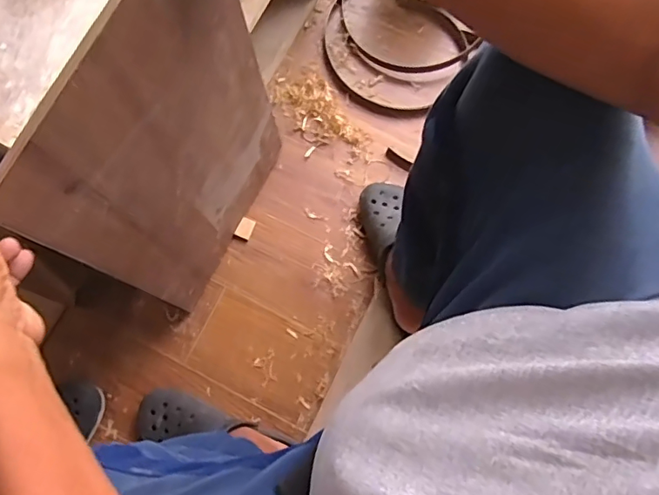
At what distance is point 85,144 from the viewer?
1.373 ft

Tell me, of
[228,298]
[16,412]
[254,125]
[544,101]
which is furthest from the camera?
[228,298]

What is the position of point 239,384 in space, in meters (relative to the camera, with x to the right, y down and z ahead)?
(-0.152, 0.227, 0.827)

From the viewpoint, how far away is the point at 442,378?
352mm

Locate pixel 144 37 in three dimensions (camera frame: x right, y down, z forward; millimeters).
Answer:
(-167, -188, 433)

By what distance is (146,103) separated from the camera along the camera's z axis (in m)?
0.463

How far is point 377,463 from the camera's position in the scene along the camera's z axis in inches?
13.51

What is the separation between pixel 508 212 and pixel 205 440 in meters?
0.445

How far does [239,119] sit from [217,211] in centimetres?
14.7

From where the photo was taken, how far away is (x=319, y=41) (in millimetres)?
962

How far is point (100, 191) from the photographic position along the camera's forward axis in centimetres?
46.5

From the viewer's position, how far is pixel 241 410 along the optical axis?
818mm

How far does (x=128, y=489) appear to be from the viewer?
1.248ft

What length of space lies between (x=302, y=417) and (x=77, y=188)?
0.540 m

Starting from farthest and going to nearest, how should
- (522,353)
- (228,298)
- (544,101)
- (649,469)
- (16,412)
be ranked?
(228,298) > (544,101) > (522,353) > (16,412) > (649,469)

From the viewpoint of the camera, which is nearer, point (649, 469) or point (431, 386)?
point (649, 469)

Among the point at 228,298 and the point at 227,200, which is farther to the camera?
the point at 228,298

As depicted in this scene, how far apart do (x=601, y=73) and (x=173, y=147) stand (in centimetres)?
40.8

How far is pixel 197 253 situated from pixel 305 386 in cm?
28.2

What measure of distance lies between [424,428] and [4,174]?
344mm

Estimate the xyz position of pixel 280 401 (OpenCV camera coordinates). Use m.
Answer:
(-0.084, 0.251, 0.826)

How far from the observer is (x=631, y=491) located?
8.46 inches

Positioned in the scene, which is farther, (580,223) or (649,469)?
(580,223)
